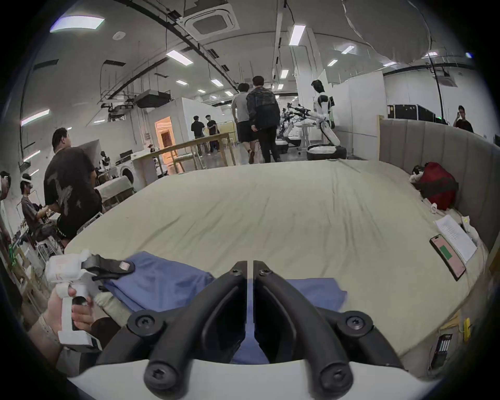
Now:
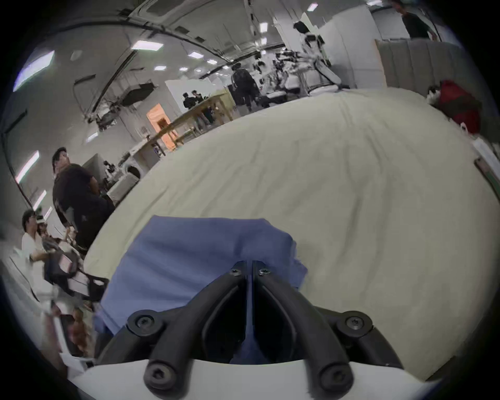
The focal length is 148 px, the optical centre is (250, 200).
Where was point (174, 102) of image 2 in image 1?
[183, 120]
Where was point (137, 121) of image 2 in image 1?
[144, 125]
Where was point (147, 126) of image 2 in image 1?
[151, 134]
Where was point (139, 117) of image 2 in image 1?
[147, 122]
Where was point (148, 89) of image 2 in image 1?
[164, 99]
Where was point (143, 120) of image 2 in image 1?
[150, 127]
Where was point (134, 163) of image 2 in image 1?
[131, 168]
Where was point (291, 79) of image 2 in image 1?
[295, 131]
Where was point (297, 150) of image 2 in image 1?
[293, 218]
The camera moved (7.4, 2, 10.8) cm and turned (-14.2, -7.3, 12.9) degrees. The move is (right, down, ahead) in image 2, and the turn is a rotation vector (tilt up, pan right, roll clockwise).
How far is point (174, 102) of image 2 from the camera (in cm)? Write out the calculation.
In image 1: (183, 120)
Lens distortion: too large to triangulate
Depth ~ 509.1 cm
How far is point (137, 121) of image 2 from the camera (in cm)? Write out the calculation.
In image 1: (144, 125)
Lens distortion: too large to triangulate
Depth ~ 526.3 cm
